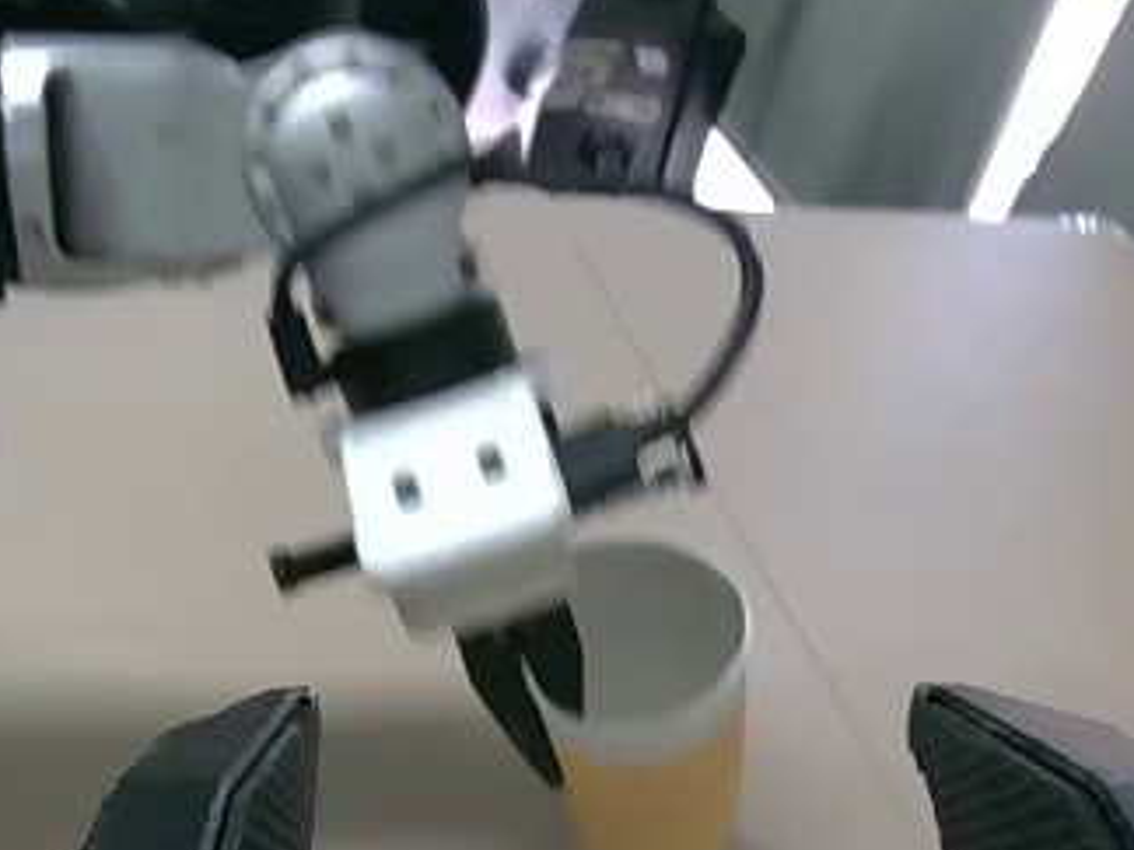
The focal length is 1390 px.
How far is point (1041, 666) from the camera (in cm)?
55.6
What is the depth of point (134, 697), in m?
0.456
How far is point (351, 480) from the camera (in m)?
0.309
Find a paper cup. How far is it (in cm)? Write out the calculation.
Position in the image: (652, 746)
Opposite edges: (536, 702), (742, 716)
Size in the image = √((742 − 536)² + (716 − 702)²) = 206 px
True size ≈ 5.8 cm
Distance = focal length × true size ÷ size in the image = 1390 × 5.8 ÷ 206 = 39.1 cm
